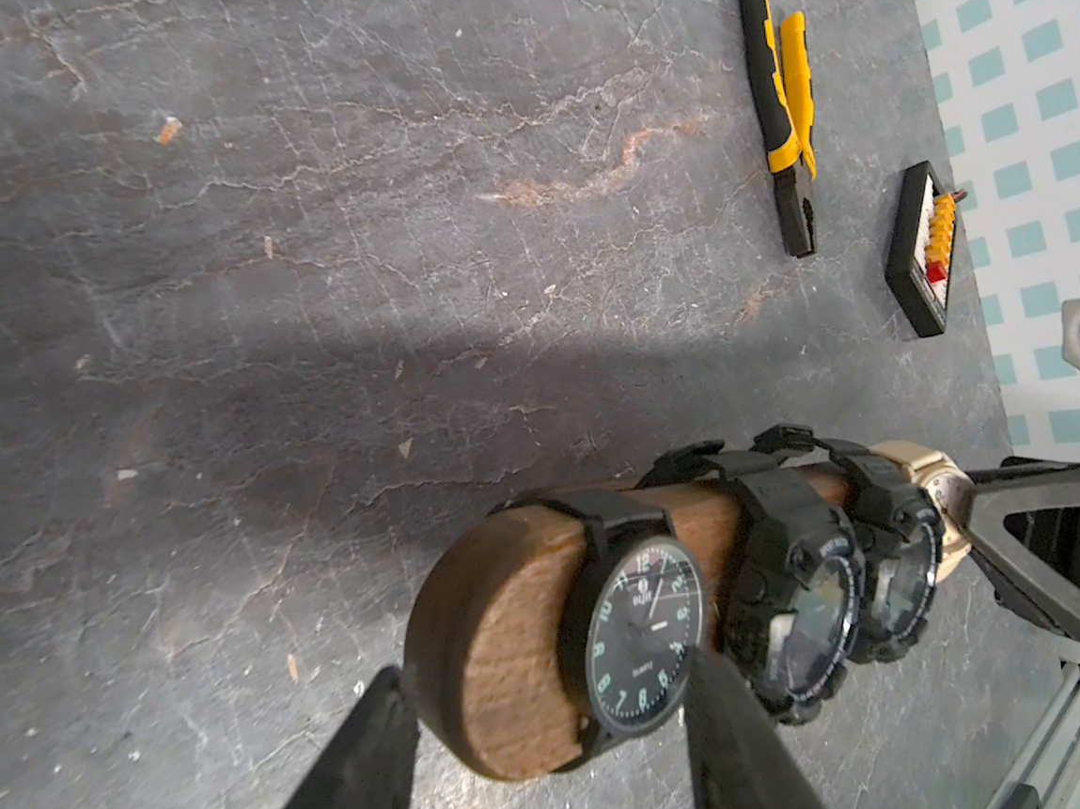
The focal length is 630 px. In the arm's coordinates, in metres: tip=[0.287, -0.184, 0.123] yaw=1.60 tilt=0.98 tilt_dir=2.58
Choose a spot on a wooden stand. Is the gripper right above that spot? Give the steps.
Wooden stand: pixel (481, 666)
Going straight down, the gripper lands at: (451, 672)
Offset right in the picture ≈ 0.005 m
Offset up in the picture ≈ 0.001 m
Picture right, in the arm's axes = (cos(yaw), sin(yaw)) = (cos(1.60), sin(1.60)) = (-0.029, 1.000)
Picture up, in the arm's axes = (-sin(yaw), cos(yaw)) = (-1.000, -0.029)
Move = offset right × picture right + offset up × picture up = 0.005 × (-0.029, 1.000) + 0.001 × (-1.000, -0.029) = (-0.001, 0.005) m
New position = tip + move = (0.287, -0.184) + (-0.001, 0.005) = (0.286, -0.179) m
Length of the move = √((-0.001)² + 0.005²) = 0.005 m
Lined up (within 0.02 m)? 0.005 < 0.02, so yes
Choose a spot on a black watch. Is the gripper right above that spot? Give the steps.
Black watch: pixel (632, 623)
Going straight down, the gripper lands at: (451, 672)
Offset right in the picture ≈ 0.039 m
Offset up in the picture ≈ 0.006 m
Picture right, in the arm's axes = (cos(yaw), sin(yaw)) = (cos(1.60), sin(1.60)) = (-0.029, 1.000)
Picture up, in the arm's axes = (-sin(yaw), cos(yaw)) = (-1.000, -0.029)
Move = offset right × picture right + offset up × picture up = 0.039 × (-0.029, 1.000) + 0.006 × (-1.000, -0.029) = (-0.007, 0.039) m
New position = tip + move = (0.287, -0.184) + (-0.007, 0.039) = (0.280, -0.145) m
Length of the move = √((-0.007)² + 0.039²) = 0.040 m
Lined up (within 0.02 m)? 0.040 ≥ 0.02, so no
